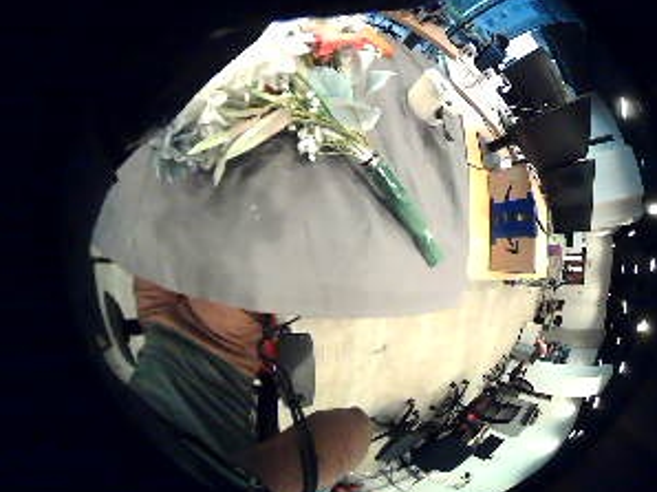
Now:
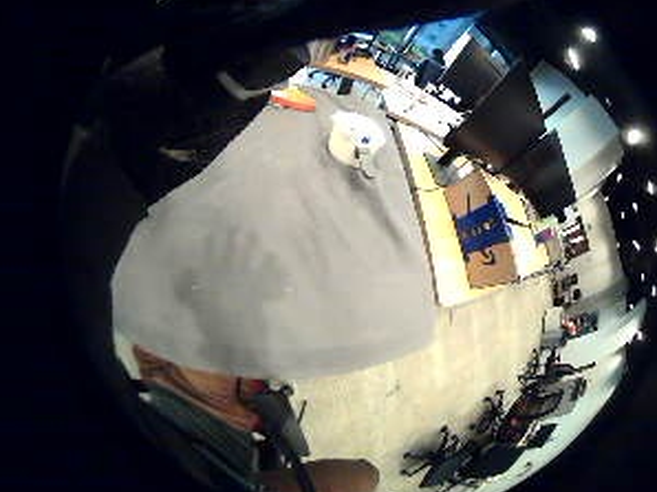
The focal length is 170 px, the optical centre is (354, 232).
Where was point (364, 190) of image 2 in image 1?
[436, 149]
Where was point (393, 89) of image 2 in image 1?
[457, 62]
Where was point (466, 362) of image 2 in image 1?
[447, 342]
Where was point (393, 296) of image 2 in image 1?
[441, 254]
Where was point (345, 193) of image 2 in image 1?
[418, 145]
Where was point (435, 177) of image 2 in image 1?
[483, 158]
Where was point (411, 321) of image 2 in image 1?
[447, 280]
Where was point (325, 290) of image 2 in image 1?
[391, 232]
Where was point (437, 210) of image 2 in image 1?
[479, 189]
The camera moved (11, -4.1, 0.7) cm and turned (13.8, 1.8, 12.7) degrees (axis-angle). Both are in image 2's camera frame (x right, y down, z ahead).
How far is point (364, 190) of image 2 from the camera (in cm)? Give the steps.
Same point in image 1: (436, 149)
Lens distortion: too large to triangulate
Estimated depth: about 37.0 cm
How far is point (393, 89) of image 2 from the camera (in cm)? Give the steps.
Same point in image 1: (457, 62)
Lens distortion: too large to triangulate
Estimated depth: about 79.5 cm
